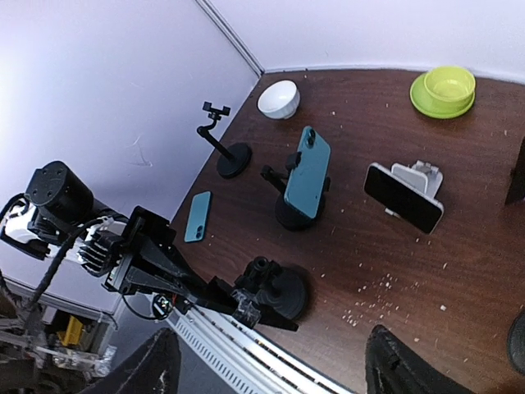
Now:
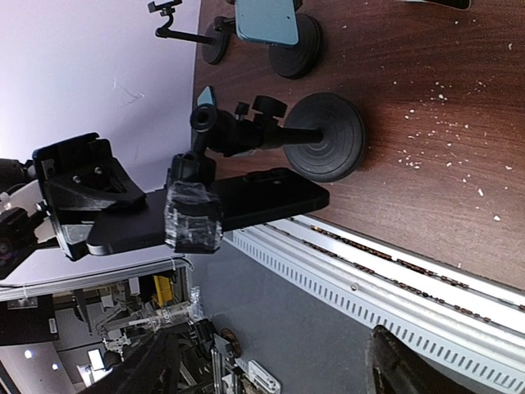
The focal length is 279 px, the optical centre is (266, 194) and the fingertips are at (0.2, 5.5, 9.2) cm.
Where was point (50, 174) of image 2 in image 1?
[139, 228]
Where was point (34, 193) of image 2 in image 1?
[118, 229]
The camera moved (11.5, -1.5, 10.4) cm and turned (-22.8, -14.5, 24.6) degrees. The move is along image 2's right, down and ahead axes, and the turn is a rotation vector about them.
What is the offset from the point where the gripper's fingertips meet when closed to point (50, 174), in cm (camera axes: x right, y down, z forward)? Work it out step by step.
Same point in image 1: (139, 228)
Lens distortion: too large to triangulate
Estimated depth ≈ 17.6 cm
Right of the camera ≈ -17.3 cm
Down from the camera ≈ -1.6 cm
Offset = (right, down, depth) - fingertips = (-17.3, -1.6, 17.6) - (0.2, 5.5, 9.2) = (-17.5, -7.1, 8.4) cm
Would closing now pinch that exact spot? no
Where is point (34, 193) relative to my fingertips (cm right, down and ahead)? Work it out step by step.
Same point in image 1: (118, 229)
Lens distortion: too large to triangulate
Estimated depth ≈ 17.7 cm
Right of the camera ≈ -19.4 cm
Down from the camera ≈ -0.1 cm
Offset = (right, down, depth) - fingertips = (-19.4, -0.1, 17.7) - (0.2, 5.5, 9.2) = (-19.6, -5.6, 8.5) cm
Would closing now pinch that exact spot? no
